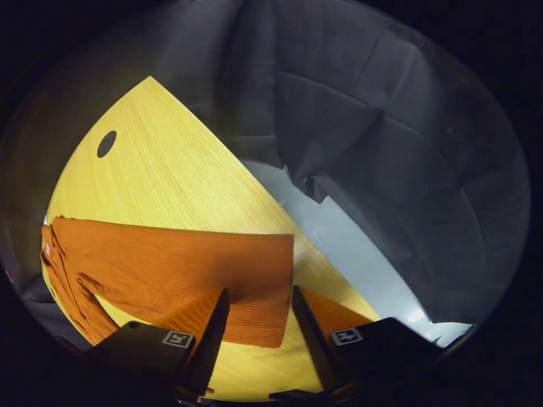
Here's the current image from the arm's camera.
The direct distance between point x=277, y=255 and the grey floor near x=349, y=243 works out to 35.3 in.
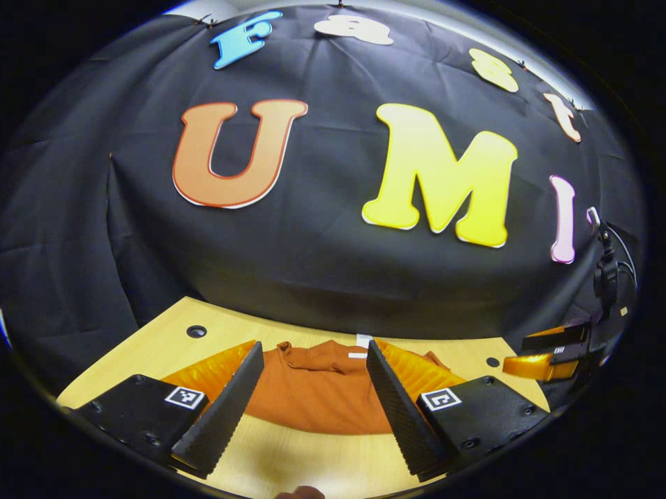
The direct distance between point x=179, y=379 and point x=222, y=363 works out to 1.3 in.
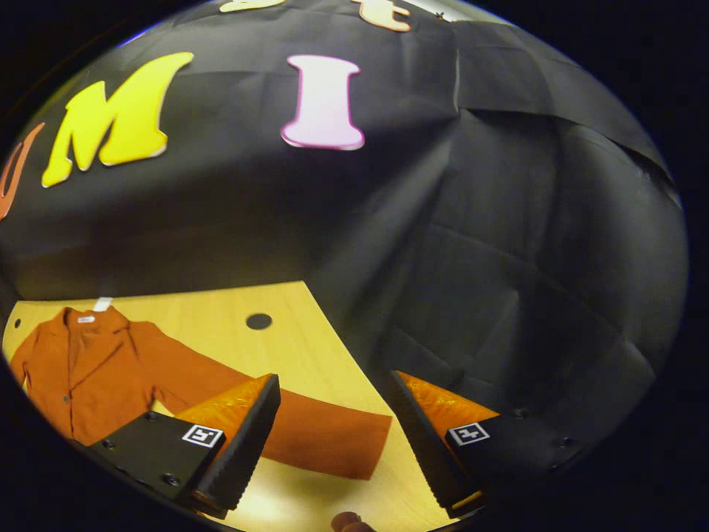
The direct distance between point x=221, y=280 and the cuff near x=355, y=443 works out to 18.6 in.
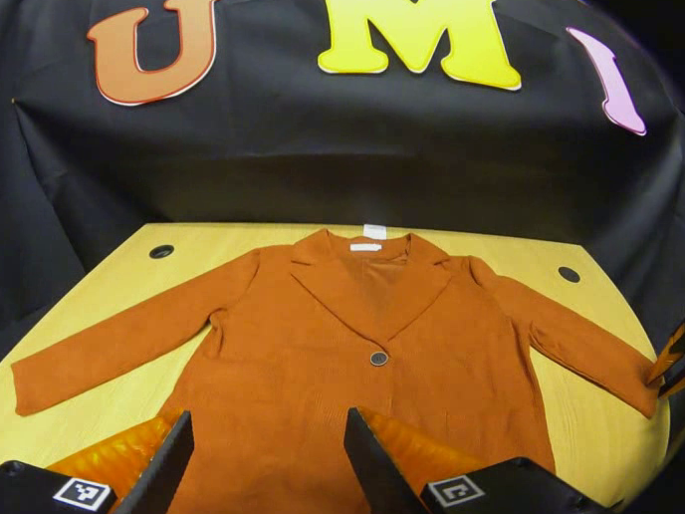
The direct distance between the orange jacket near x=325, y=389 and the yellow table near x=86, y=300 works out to 18.0 in.
